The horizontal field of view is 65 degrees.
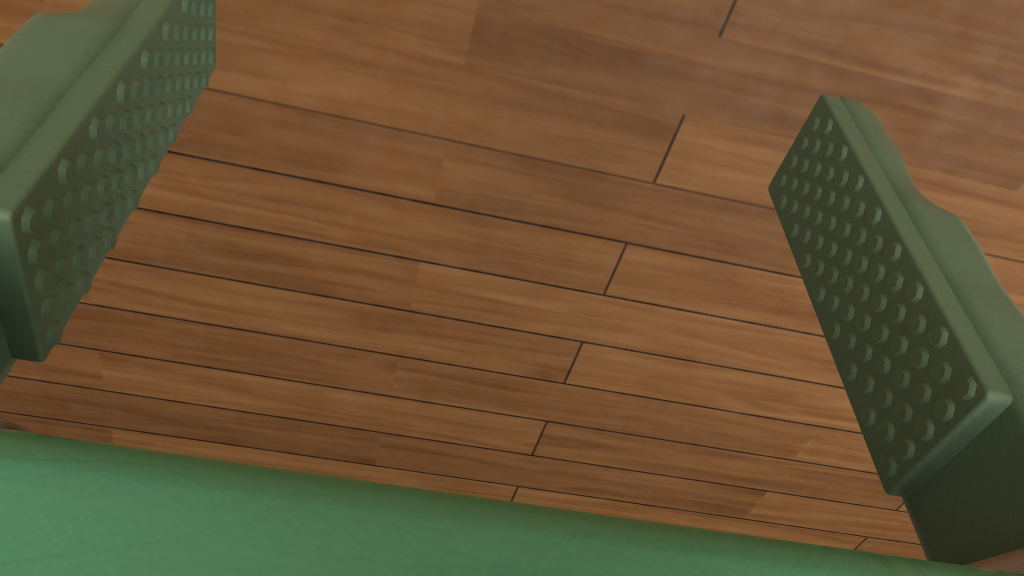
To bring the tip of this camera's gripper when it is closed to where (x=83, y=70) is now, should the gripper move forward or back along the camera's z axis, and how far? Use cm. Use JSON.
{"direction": "back", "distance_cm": 4.8}

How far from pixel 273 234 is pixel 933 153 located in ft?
3.871

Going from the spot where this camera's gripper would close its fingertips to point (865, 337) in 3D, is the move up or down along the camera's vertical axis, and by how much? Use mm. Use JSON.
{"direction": "down", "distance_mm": 44}

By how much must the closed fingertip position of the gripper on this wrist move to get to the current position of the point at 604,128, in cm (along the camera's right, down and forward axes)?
(15.3, -23.0, 119.0)

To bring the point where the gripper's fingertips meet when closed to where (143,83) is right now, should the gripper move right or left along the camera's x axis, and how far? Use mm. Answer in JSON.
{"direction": "left", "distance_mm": 50}

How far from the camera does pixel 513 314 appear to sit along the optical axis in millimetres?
1631

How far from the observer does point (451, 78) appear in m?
1.271

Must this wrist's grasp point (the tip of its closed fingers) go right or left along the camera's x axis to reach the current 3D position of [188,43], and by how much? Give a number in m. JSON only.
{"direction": "left", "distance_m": 0.051}

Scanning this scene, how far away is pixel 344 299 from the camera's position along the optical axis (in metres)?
1.605

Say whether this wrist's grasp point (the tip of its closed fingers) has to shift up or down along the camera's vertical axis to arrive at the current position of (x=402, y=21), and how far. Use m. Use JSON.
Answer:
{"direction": "up", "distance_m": 0.367}

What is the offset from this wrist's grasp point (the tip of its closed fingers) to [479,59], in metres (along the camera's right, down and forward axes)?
(-0.053, -0.321, 1.107)

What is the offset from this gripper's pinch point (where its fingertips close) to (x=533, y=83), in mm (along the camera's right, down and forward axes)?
(33, -291, 1135)

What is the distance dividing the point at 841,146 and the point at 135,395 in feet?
6.344

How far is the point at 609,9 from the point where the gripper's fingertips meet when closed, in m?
1.127

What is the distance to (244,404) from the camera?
6.021 feet

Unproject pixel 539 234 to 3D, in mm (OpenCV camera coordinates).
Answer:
(51, -100, 1487)

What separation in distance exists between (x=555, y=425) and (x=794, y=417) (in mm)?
555

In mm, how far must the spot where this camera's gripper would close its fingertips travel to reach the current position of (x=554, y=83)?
1173

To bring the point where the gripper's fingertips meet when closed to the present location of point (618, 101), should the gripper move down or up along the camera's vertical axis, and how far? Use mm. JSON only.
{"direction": "up", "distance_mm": 267}

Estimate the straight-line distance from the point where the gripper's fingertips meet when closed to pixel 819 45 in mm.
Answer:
1233
